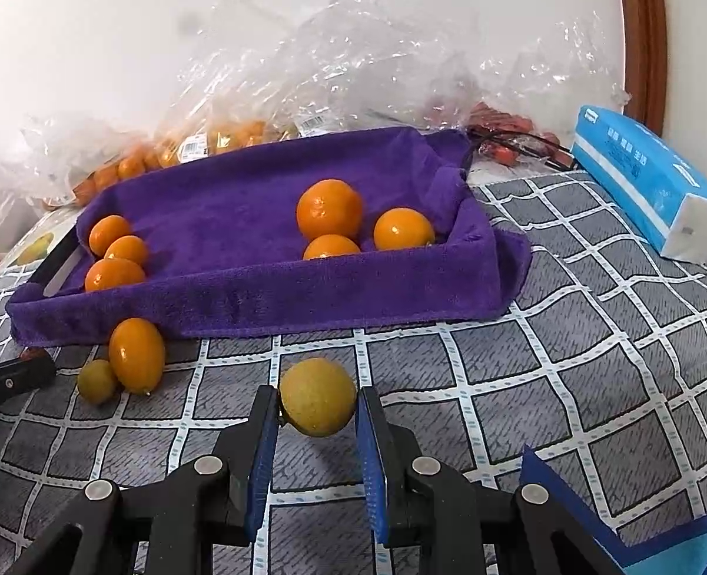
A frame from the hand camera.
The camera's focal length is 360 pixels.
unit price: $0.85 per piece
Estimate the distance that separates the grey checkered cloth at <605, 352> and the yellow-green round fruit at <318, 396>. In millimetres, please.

About 134 mm.

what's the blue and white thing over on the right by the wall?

it's a blue box with white writing on it.

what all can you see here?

orange and yellowish fruits, a purple cloth-lined tray, a grey checkered cloth, a blue box, clear plastic bags, black gripper jaws

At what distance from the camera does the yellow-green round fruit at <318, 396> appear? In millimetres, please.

About 106 mm.

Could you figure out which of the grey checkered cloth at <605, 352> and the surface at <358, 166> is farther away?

The surface at <358, 166>.

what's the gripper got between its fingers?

a round yellowish fruit

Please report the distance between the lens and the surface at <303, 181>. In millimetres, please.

About 316 mm.

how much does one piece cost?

one piece costs $0.85.

